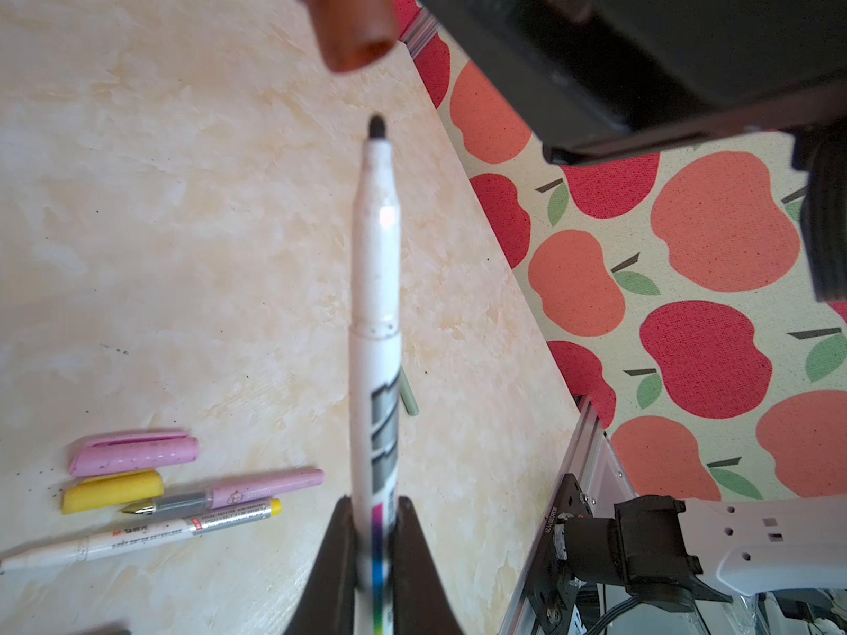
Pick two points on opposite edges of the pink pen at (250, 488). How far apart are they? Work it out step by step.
Real size: about 11.1 cm
Edge pixels: (140, 514), (323, 472)
Size in pixels = sqrt((323 - 140)^2 + (514 - 472)^2) = 188 px
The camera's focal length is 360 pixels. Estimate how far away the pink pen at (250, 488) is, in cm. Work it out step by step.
Depth = focal length * real size / size in pixels = 360 * 11.1 / 188 = 21.3 cm
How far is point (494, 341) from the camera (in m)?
0.51
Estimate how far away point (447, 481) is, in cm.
35.3
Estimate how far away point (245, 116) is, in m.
0.34
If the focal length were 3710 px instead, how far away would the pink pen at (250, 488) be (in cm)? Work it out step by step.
Depth = focal length * real size / size in pixels = 3710 * 11.1 / 188 = 219.0 cm
